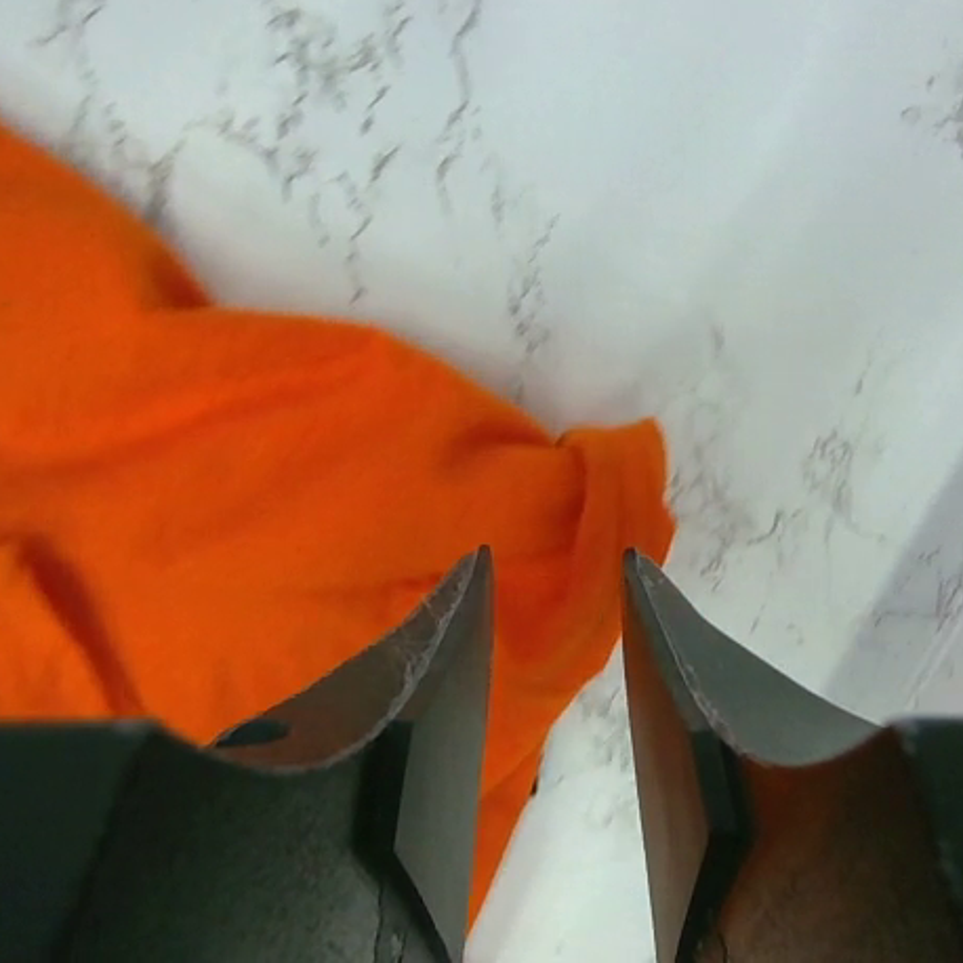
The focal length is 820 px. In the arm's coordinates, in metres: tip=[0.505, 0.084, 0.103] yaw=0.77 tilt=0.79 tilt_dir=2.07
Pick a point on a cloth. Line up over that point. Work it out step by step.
Cloth: pixel (175, 501)
Going straight down, the gripper lands at: (493, 514)
Offset right in the image ≈ -0.078 m
Offset up in the image ≈ 0.004 m
Image right, in the arm's axes = (cos(yaw), sin(yaw)) = (cos(0.77), sin(0.77)) = (0.718, 0.696)
Image up, in the arm's axes = (-sin(yaw), cos(yaw)) = (-0.696, 0.718)
Move = offset right · image right + offset up · image up = -0.078 · (0.718, 0.696) + 0.004 · (-0.696, 0.718) = (-0.059, -0.051) m
New position = tip + move = (0.505, 0.084) + (-0.059, -0.051) = (0.446, 0.033) m
Length of the move = √((-0.059)² + (-0.051)²) = 0.078 m
Lined up before the move (within 0.02 m)? 0.078 ≥ 0.02, so no
